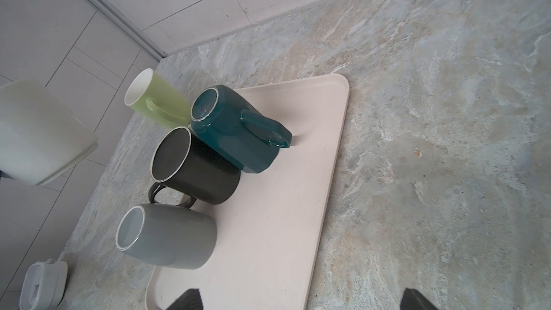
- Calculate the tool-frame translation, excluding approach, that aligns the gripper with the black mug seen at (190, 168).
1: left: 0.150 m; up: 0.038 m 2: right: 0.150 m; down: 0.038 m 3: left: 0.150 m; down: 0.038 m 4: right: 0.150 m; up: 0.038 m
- 3
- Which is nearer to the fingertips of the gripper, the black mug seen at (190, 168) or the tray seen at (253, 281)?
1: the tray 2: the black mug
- 1
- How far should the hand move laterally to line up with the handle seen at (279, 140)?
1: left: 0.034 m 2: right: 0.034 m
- 1
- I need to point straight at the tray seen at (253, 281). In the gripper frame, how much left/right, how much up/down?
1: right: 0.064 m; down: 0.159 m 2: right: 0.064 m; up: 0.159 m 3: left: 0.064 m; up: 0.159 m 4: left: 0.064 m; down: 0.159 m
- 4
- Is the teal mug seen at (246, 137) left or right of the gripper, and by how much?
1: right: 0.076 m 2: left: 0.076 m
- 2
